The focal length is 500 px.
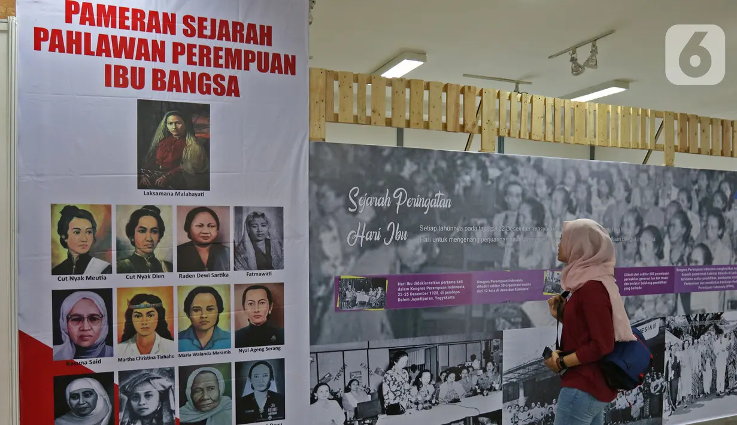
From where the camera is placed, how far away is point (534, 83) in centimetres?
787

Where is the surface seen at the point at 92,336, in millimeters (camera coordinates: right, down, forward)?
(-1451, 650, 2641)

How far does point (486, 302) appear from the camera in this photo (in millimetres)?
3527

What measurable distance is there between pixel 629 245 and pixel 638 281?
1.02 feet

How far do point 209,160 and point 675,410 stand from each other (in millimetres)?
4163

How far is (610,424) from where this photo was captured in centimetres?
391

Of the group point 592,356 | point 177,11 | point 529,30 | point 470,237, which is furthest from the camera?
point 529,30

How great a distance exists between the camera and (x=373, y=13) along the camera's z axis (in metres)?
5.19

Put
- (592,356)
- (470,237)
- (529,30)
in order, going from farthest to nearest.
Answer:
(529,30), (470,237), (592,356)

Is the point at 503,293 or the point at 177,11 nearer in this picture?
the point at 177,11

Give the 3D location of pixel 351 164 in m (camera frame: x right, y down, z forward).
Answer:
(-0.11, -0.31, 3.19)

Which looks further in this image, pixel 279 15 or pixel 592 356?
pixel 279 15

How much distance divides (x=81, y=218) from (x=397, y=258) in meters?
1.83

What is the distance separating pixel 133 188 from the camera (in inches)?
106

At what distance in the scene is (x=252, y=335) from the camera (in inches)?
115

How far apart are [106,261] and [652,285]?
3.99 m

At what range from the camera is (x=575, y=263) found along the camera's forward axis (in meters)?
2.48

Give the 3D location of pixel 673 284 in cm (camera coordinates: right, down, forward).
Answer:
(254, 60, 418)

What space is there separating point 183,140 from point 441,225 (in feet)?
5.63

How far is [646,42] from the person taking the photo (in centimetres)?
590

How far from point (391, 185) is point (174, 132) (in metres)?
1.35

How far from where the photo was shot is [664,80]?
744cm

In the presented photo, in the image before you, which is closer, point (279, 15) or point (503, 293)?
point (279, 15)
